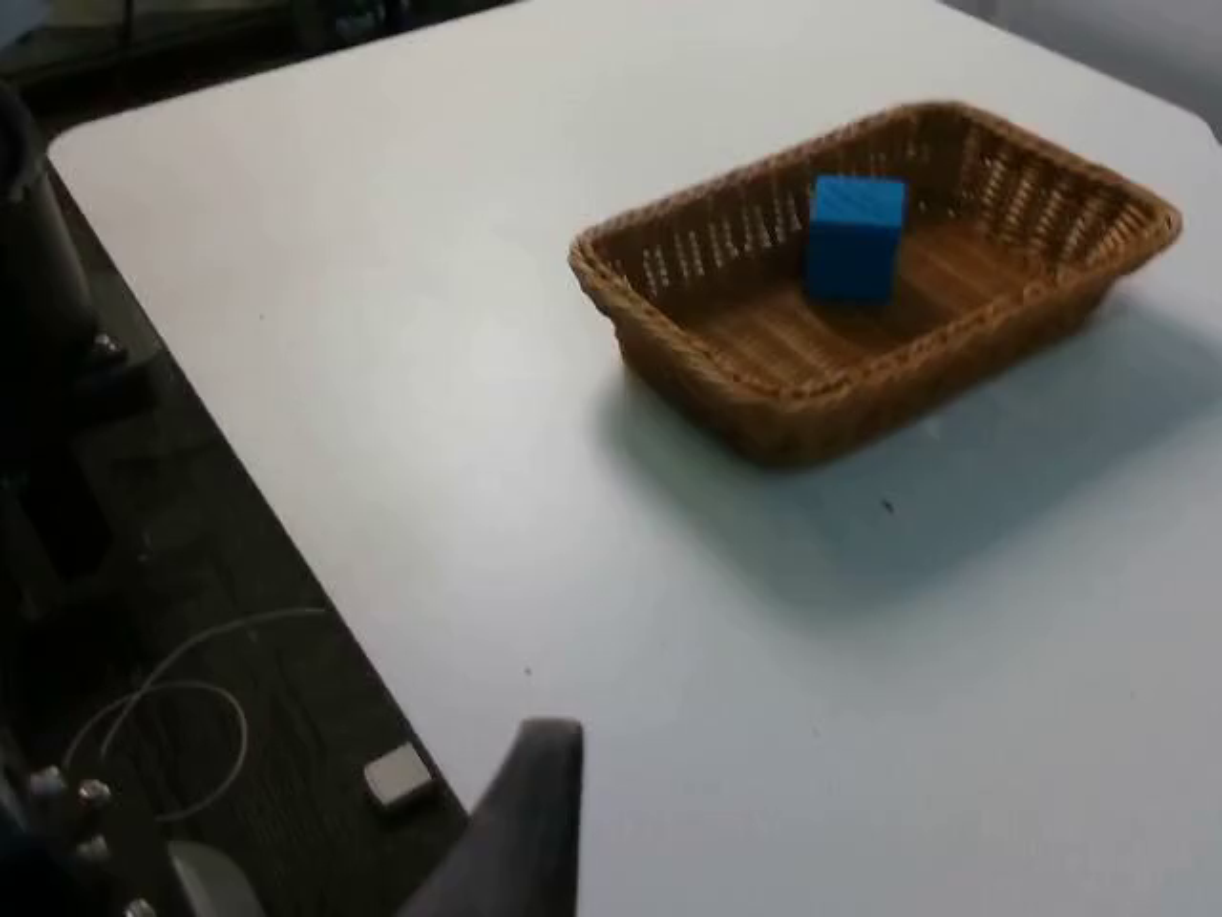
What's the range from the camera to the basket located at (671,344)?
21.8 inches
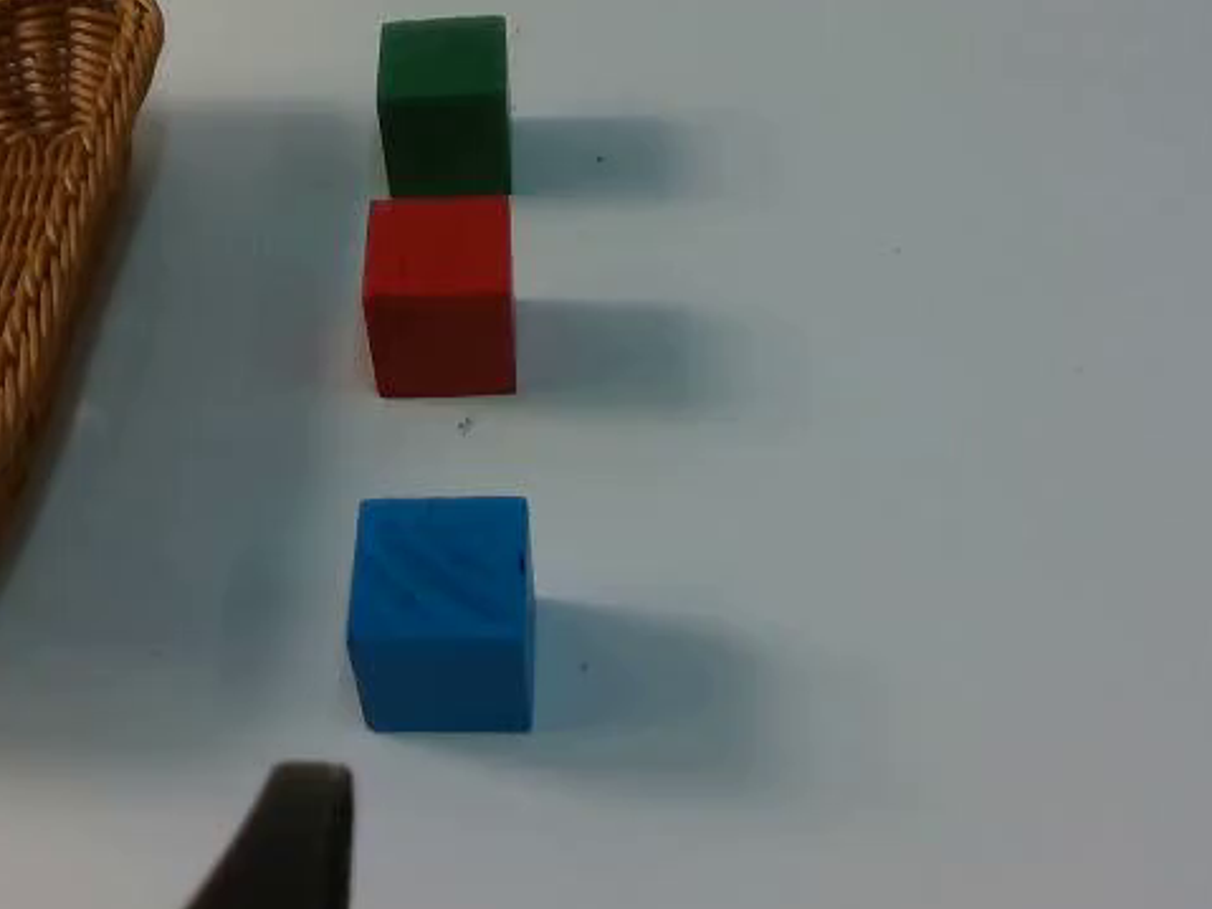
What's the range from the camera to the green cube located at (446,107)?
22.3 inches
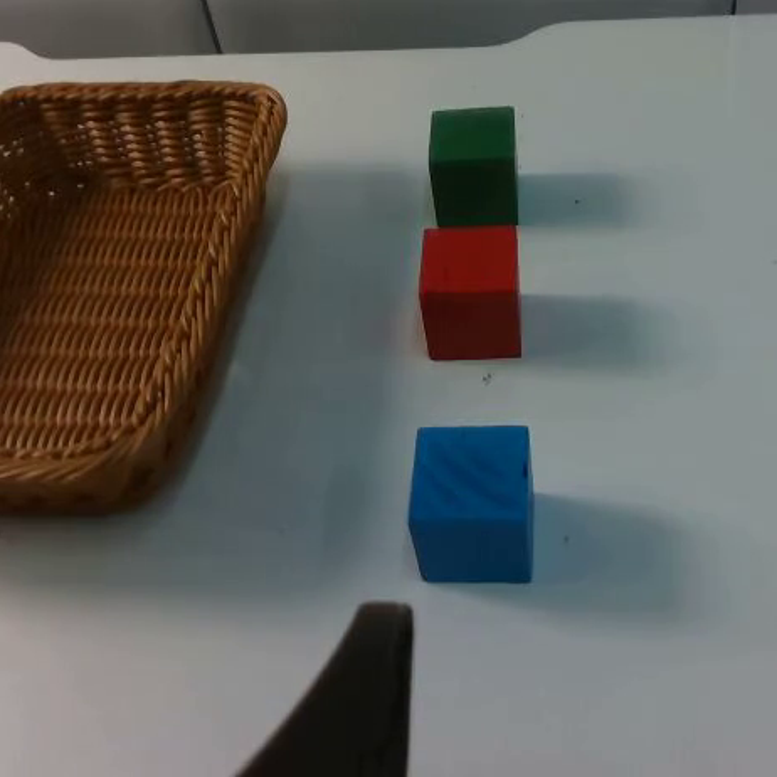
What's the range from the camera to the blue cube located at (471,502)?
16.5 inches
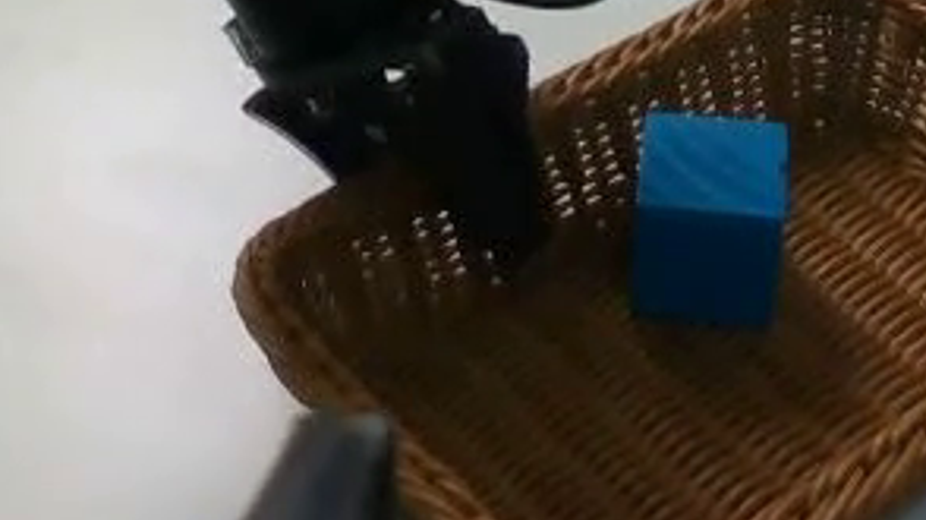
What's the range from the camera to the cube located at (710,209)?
24.8 inches
